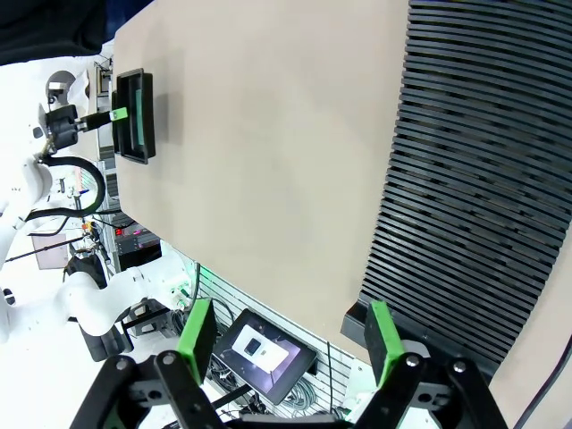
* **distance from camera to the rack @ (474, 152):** 23.6 cm
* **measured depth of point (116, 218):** 190.7 cm
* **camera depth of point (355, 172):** 35.0 cm
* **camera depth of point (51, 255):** 244.2 cm
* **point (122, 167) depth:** 88.7 cm
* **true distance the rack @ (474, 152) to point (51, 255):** 326.7 cm
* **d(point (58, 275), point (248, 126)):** 326.0 cm
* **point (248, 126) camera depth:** 45.4 cm
